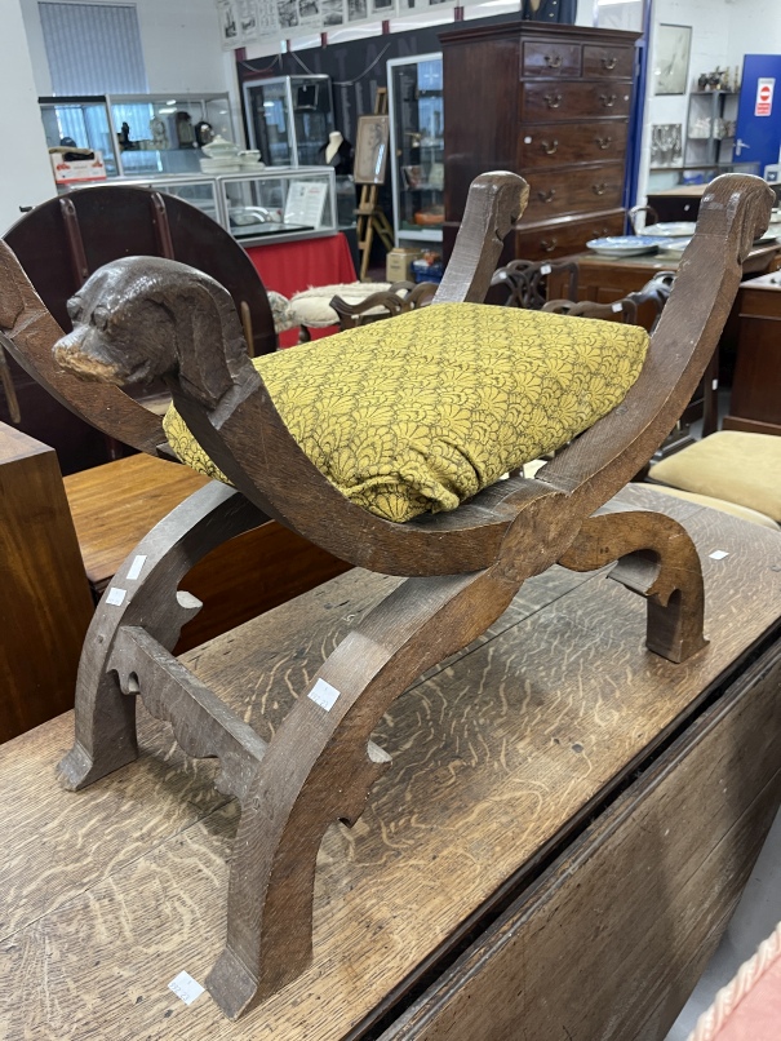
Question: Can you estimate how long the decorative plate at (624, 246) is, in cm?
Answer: 24 centimeters.

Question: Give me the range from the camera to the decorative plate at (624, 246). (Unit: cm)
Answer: 372 centimeters.

